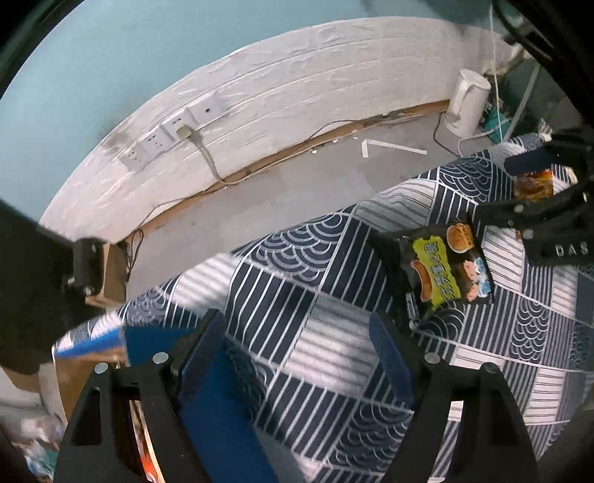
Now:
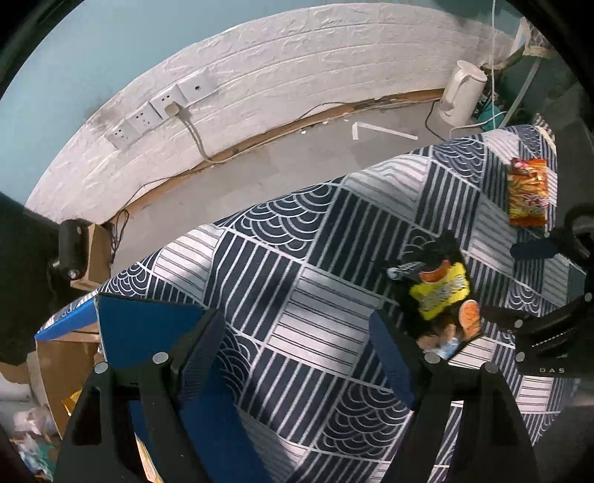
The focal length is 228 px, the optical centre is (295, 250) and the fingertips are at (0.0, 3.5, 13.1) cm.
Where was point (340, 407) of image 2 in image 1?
[351, 424]
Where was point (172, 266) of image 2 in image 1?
[190, 292]
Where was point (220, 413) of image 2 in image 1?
[237, 431]
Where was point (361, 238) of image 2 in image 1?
[371, 267]
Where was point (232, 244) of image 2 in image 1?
[249, 274]
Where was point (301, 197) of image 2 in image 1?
[313, 227]
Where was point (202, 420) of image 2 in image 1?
[221, 437]
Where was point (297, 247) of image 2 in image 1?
[311, 276]
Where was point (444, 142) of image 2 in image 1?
[451, 162]
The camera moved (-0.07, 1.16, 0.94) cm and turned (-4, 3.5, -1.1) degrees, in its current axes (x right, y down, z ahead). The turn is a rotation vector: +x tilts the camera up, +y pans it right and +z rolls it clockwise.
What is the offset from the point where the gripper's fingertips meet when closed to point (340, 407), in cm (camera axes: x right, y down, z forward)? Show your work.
Match in image 1: (351, 424)
Lens distortion: too large to triangulate
Estimated depth: about 15.3 cm
Right of the camera: about 3.7 cm
Down from the camera: about 12.9 cm
From the fingertips = (right, down, depth) - fingertips = (3.7, 12.9, 15.3) - (0.0, 3.5, 13.1) = (3.7, 9.4, 2.2) cm
Is that point where the fingertips would close? no
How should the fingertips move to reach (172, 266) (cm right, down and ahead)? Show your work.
Match in image 1: (190, 292)
Lens distortion: too large to triangulate
Estimated depth: about 20.6 cm
Right of the camera: about -12.4 cm
Down from the camera: about 1.6 cm
From the fingertips = (right, down, depth) - fingertips = (-12.4, 1.6, 20.6) - (0.0, 3.5, 13.1) = (-12.4, -1.9, 7.5) cm
Is that point where the fingertips would close? no
